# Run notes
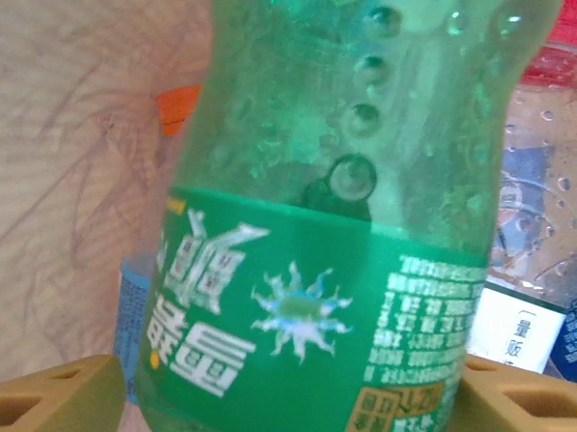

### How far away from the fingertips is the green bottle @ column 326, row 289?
4.8 cm.

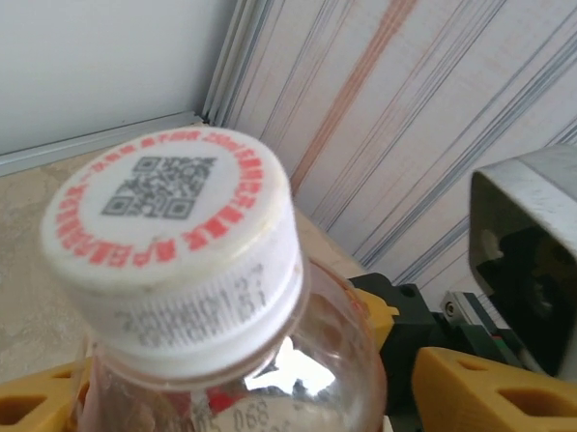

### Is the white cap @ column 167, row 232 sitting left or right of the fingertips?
Left.

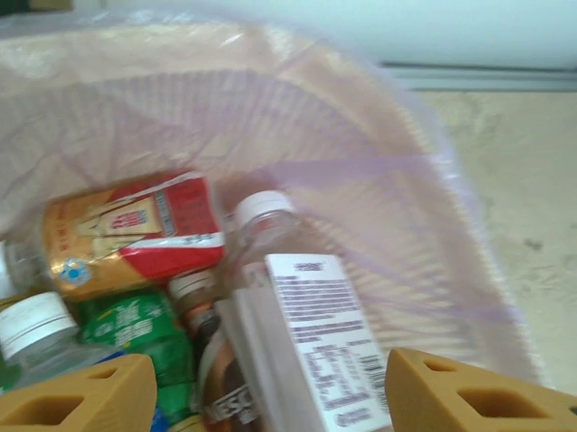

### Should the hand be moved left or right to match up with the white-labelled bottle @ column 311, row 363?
Right.

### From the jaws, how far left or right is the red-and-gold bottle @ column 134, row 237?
7.2 cm to the left.

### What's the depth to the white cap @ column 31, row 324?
17.4 cm.

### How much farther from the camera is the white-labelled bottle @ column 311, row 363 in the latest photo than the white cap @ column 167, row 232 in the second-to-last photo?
12.1 cm.

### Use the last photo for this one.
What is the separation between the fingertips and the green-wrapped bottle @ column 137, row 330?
15.2 cm.

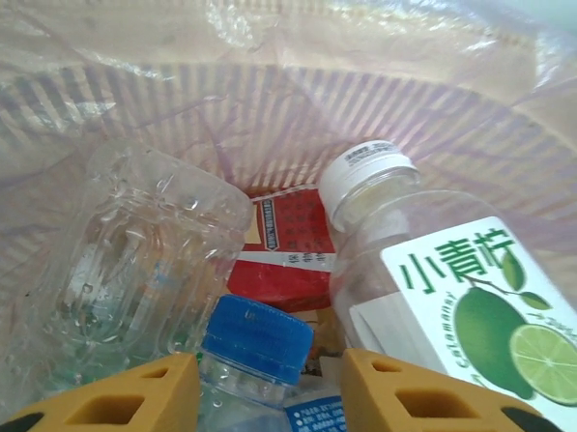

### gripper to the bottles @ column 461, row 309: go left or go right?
Right.

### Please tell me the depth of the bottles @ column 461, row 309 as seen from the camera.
11.3 cm.

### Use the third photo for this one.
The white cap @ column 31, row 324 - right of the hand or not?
No.

